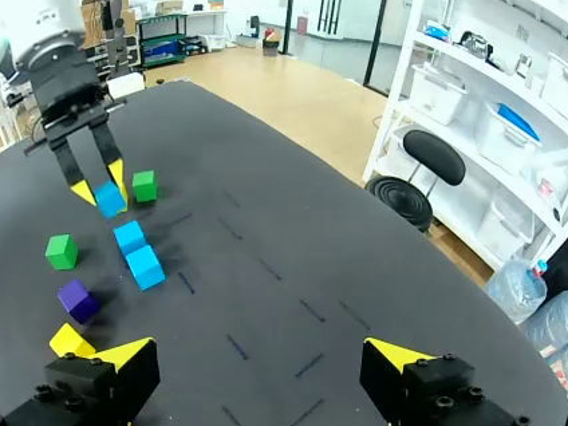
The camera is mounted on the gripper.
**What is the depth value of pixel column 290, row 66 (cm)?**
I'd estimate 342.4 cm.

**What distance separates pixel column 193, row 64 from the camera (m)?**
I'd estimate 3.231 m.

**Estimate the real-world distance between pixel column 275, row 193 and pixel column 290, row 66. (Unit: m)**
I get 3.593 m.

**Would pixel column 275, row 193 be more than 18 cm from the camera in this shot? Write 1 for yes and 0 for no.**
1

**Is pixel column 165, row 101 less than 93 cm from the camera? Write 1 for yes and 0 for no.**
1

